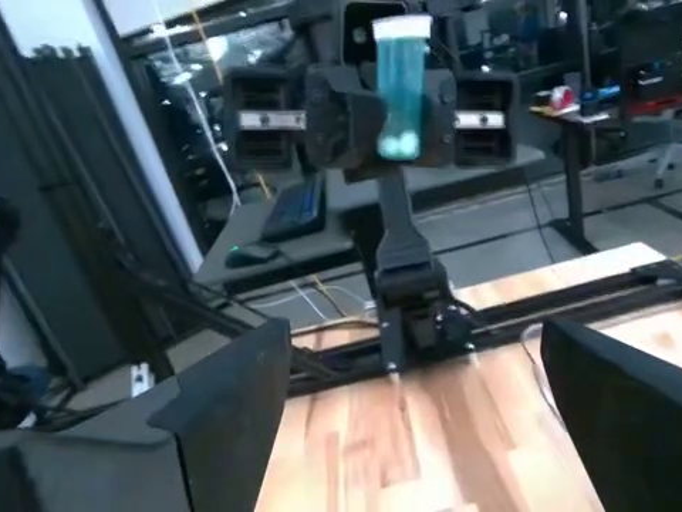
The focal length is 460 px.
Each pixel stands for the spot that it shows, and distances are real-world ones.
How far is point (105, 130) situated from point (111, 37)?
855mm

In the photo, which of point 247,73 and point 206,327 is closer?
point 247,73

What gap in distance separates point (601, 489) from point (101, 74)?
3854 millimetres

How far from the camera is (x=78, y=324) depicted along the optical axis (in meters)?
2.734

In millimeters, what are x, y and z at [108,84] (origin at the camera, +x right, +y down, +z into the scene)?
(-1630, -1209, 3356)

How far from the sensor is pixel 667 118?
3.051 metres

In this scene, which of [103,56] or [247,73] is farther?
[103,56]

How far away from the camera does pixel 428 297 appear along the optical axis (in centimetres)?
60.0

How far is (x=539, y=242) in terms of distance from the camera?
271.5cm

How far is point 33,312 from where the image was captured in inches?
102.00

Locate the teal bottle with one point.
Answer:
(399, 86)

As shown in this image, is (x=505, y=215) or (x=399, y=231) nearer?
(x=399, y=231)

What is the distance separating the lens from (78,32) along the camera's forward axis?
10.615ft

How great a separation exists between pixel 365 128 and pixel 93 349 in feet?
9.799

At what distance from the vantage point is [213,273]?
98.5cm

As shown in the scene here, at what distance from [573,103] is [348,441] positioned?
7.851ft

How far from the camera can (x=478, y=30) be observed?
10.898 feet

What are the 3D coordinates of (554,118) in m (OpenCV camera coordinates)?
(1.112, -0.711, 2.290)
